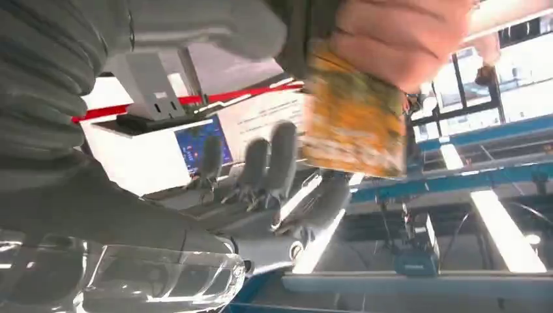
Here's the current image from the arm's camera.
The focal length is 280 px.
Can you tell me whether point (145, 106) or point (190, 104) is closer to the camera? Point (145, 106) sits closer.
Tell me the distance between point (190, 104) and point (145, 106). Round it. About 0.5 metres apart.
